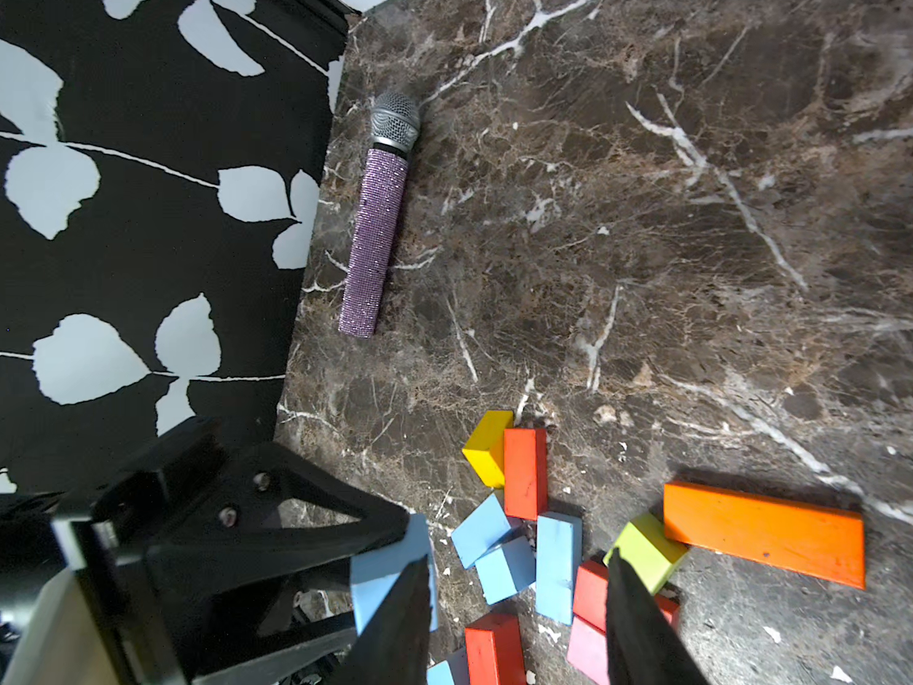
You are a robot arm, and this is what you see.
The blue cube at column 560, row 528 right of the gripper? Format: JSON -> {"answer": true}
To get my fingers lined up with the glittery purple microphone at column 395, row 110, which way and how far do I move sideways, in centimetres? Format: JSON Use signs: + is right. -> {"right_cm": -11.8}
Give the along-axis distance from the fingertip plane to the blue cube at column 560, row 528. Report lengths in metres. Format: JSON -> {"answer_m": 0.136}
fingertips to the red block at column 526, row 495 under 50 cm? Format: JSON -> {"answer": true}
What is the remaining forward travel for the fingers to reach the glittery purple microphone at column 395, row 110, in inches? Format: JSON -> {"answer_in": 15.7}
